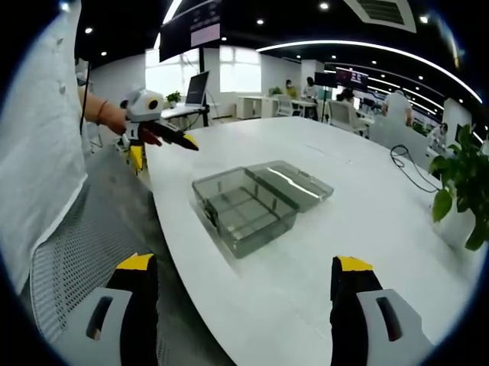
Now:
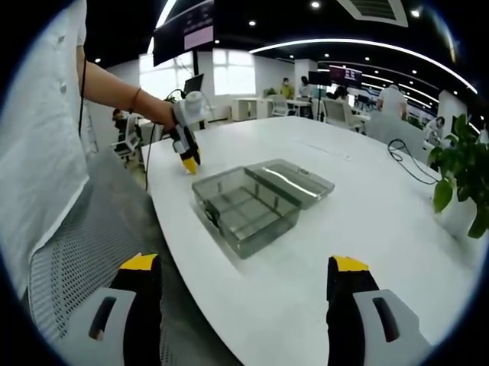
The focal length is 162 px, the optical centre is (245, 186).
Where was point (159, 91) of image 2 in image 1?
[164, 87]
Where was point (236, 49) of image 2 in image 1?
[243, 47]
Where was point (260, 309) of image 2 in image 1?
[252, 308]
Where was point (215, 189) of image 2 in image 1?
[214, 188]
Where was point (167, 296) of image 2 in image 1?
[164, 291]
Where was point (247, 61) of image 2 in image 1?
[253, 59]
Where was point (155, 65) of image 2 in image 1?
[161, 60]
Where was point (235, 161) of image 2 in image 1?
[236, 161]
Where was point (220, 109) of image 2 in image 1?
[225, 106]
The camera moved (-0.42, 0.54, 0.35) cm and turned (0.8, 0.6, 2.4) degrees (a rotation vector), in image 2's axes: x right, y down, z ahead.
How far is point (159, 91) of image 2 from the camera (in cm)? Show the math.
Match in image 1: (164, 87)
Lens distortion: too large to triangulate
Estimated depth ≈ 356.7 cm
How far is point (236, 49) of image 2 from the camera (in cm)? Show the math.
Match in image 1: (243, 47)
Lens distortion: too large to triangulate
Estimated depth ≈ 400.4 cm
